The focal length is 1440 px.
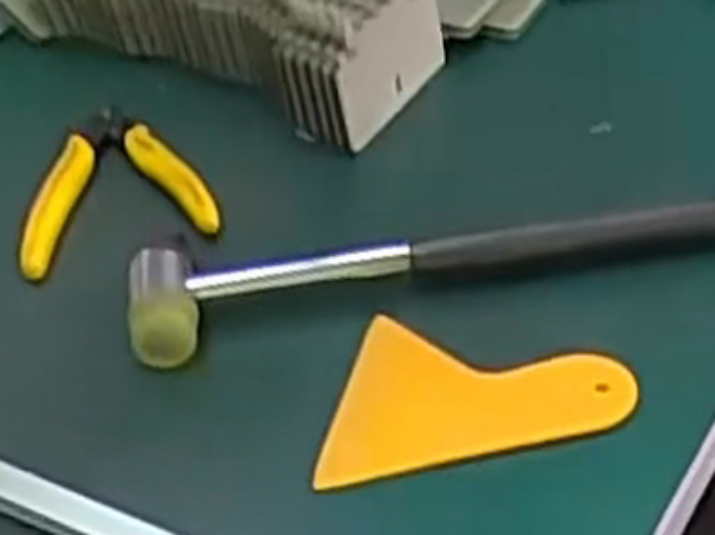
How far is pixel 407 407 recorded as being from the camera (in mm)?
487

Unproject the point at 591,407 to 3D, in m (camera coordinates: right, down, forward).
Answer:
(0.079, 0.047, 0.482)

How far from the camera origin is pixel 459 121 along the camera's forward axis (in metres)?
0.711

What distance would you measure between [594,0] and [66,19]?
25.6cm

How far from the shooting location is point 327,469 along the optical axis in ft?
1.548

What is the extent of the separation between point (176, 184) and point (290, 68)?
71mm

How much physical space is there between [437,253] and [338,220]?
211 millimetres

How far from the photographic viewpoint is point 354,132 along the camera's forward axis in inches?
24.55

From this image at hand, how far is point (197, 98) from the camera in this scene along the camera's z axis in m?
0.700

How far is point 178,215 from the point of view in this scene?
588 mm

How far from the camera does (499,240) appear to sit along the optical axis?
53.7 centimetres

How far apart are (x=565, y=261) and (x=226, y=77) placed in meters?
0.215

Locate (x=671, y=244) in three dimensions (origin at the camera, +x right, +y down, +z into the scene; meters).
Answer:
(0.119, -0.009, 0.540)

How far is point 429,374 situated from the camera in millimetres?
499

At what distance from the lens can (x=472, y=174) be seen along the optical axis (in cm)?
73.2

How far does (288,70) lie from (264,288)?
0.118m

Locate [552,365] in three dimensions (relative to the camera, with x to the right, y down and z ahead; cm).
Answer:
(6.8, 3.4, 49.7)

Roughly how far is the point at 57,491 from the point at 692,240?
0.248 meters
